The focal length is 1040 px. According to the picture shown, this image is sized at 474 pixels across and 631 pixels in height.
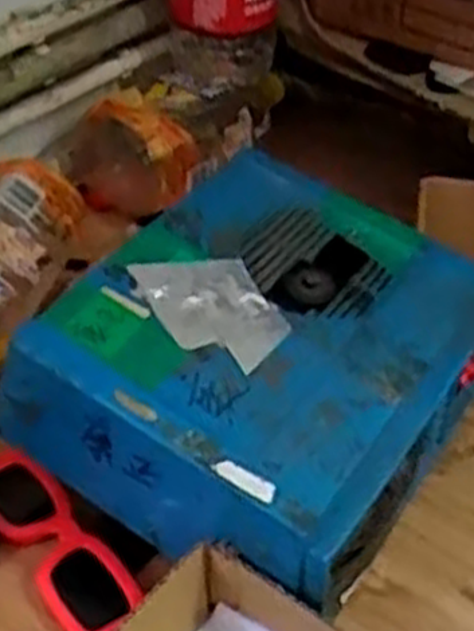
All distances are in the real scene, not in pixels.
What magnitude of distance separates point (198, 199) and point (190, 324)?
10.3 centimetres

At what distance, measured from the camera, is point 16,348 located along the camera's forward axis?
0.524m

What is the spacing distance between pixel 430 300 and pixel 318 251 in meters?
0.075

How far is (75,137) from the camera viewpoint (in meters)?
0.850

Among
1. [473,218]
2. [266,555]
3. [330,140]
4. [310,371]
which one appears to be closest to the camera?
[266,555]

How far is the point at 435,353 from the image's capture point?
56.0cm

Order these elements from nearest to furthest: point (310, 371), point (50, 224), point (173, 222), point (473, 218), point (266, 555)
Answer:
point (266, 555) → point (310, 371) → point (173, 222) → point (50, 224) → point (473, 218)

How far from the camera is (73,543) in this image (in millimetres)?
569

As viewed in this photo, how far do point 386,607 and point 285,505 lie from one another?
115 millimetres

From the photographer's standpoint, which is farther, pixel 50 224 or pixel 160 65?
pixel 160 65

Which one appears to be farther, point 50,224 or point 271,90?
point 271,90

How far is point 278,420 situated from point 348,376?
50 mm

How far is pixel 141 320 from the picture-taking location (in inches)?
21.69

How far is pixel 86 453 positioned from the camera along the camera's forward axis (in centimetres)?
53.6

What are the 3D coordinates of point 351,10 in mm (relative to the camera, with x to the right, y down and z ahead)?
(97, -260, 872)

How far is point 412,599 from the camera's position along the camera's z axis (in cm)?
56.1

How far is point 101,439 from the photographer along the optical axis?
52.2 centimetres

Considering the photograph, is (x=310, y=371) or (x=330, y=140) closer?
(x=310, y=371)

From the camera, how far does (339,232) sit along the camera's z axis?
2.051ft

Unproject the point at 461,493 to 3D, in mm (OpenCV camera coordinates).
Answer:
(133, 105, 625)

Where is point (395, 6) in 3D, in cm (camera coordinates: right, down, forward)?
(13.1, -25.6, 84.9)

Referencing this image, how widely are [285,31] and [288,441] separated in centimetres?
47.7

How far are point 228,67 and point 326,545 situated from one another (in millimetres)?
478
